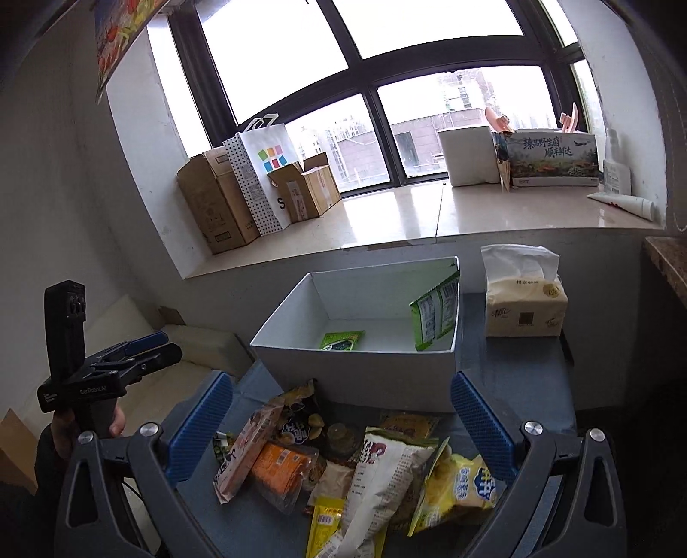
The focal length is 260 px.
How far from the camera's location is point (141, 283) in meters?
1.152

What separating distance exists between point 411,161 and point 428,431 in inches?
36.97

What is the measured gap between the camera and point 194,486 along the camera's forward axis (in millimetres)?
298

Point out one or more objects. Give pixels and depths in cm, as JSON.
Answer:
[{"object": "yellow chips bag", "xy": [464, 484], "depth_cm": 17.4}, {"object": "white open box", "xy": [356, 373], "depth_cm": 31.5}, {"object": "orange packet", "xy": [279, 467], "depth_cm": 26.0}, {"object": "white bag", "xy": [382, 477], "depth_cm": 19.8}, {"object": "small green packet", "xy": [341, 341], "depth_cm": 48.6}, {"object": "longer green packet", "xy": [435, 313], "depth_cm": 33.5}]

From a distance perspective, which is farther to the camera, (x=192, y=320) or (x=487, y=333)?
(x=192, y=320)

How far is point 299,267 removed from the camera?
0.628 meters

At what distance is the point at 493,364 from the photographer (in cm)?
33.3

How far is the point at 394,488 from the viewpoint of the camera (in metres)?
0.189

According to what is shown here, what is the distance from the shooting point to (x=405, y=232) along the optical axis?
518 millimetres

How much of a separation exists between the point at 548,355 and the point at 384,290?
30.7 cm

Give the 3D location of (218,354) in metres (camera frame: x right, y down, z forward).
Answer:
(-0.458, 0.220, 0.924)

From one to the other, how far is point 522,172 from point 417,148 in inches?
17.45

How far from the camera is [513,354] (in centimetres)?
33.0

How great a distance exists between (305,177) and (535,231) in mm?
710

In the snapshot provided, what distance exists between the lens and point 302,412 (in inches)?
13.15

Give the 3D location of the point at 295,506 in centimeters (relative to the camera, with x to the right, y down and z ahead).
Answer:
(-5.4, 26.3, 25.2)

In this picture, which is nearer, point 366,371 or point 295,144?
point 366,371

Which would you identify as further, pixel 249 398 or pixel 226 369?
pixel 226 369
